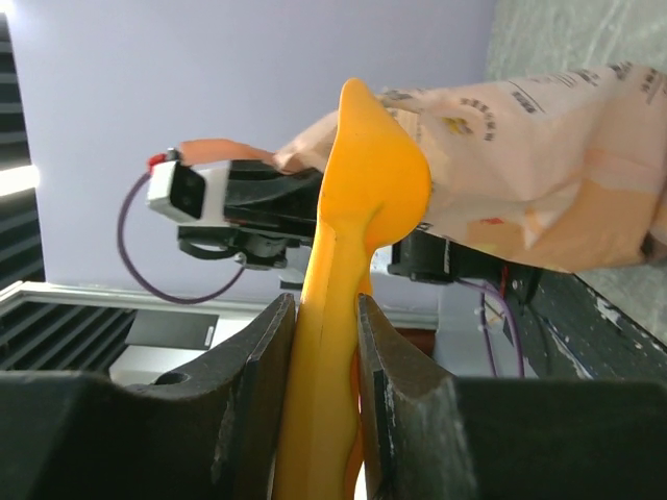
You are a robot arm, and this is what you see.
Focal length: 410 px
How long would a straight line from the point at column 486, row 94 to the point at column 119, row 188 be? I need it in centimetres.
79.3

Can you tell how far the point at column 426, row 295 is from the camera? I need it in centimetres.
89.2

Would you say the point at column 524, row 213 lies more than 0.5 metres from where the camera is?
no

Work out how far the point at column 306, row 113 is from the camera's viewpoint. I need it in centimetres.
76.3

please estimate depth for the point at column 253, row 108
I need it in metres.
0.763

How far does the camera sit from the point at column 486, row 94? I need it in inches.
8.7

